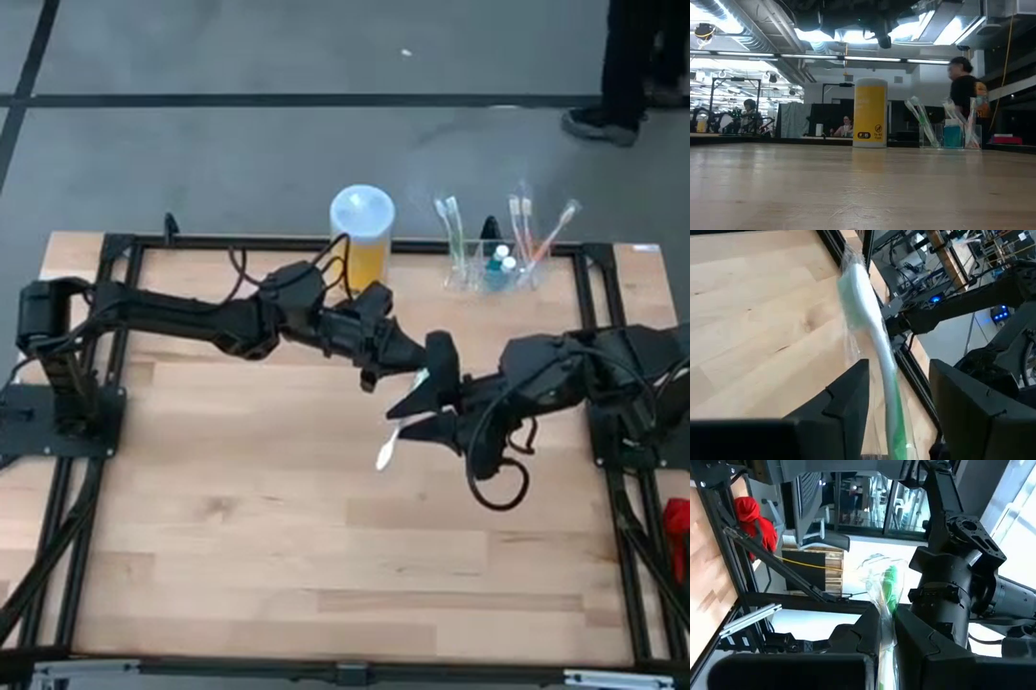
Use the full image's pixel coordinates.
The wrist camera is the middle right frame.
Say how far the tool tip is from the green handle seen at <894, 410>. The fingertips are 1.9 cm from the green handle seen at <894, 410>.
